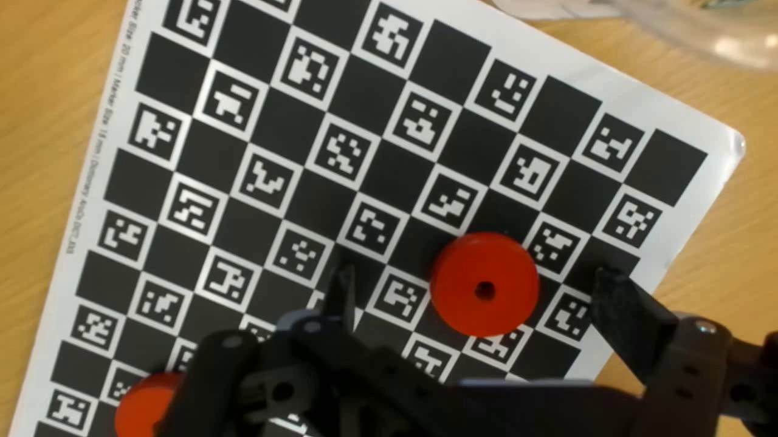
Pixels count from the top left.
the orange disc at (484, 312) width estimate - 4 centimeters
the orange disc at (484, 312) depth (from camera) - 15 centimeters
